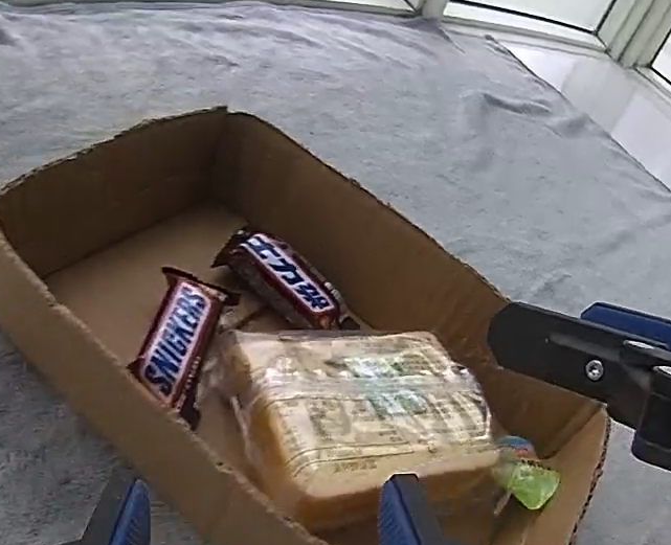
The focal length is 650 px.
How far is the wrapped bread pack seen at (361, 410) from where the picture was taken? I need it in cm. Number only.
=> 25.0
is the camera less than 9 centimetres away from the cardboard box seen at (26, 300)
(Y/N)
=> N.
What depth would a depth sensor at the camera report for the green packet seen at (529, 480)? I need it in cm. Number only.
=> 27.3
